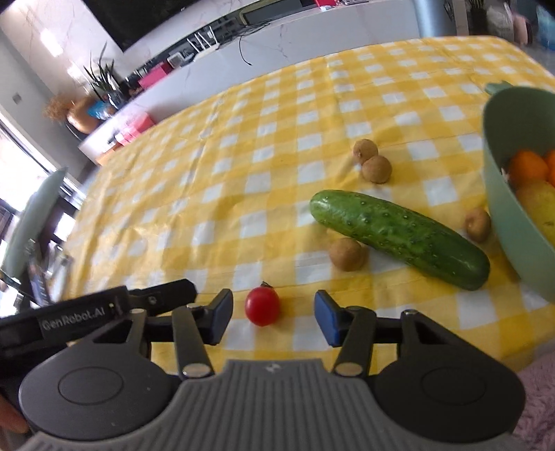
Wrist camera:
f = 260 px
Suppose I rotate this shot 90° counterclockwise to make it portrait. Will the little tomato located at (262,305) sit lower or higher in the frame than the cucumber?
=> Lower
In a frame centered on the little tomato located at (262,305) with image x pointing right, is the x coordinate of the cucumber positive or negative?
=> Positive
